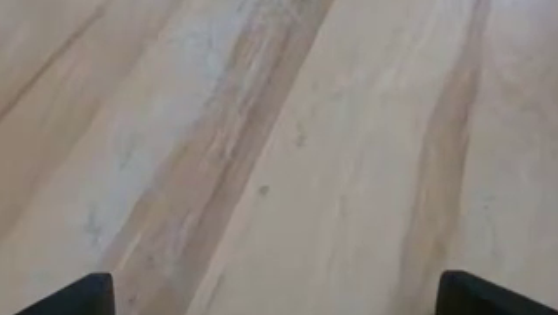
what is distance of pixel <299, 180> to the camera
Measure in m.
=> 0.134
what is distance of pixel <178, 113> to the camera
Measure in m.
=> 0.149
what is distance of pixel <444, 33> to the camera
Measure in m.
=> 0.174
